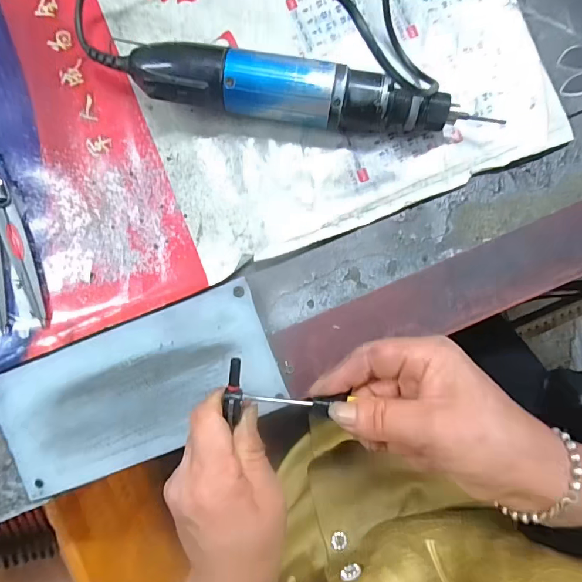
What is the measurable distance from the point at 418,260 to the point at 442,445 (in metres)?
0.134

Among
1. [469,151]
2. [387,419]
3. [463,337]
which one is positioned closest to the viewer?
[387,419]

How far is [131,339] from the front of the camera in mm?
294

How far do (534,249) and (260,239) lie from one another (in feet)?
0.637

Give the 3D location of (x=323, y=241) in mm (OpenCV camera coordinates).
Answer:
(23, -35, 297)

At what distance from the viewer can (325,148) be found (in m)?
0.299

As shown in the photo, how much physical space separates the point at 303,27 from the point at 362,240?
0.161 meters

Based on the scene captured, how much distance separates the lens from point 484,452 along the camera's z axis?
20.1 cm

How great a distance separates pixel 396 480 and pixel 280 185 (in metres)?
0.240

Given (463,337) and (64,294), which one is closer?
(64,294)

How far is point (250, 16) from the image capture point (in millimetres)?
306

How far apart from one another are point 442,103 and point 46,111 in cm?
28.0

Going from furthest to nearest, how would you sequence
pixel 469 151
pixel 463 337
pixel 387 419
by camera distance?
pixel 463 337, pixel 469 151, pixel 387 419

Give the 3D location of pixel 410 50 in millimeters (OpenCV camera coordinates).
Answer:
(85, -172, 299)

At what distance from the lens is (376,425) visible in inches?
8.85

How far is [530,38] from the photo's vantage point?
29.5 centimetres

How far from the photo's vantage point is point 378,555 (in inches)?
9.57

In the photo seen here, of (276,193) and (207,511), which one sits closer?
(207,511)

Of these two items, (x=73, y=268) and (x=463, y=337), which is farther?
(x=463, y=337)

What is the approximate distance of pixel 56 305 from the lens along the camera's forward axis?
30.1 cm

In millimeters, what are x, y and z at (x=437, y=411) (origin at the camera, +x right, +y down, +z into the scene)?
(74, 61, 211)

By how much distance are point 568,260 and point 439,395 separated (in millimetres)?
154

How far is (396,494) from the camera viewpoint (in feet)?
1.043
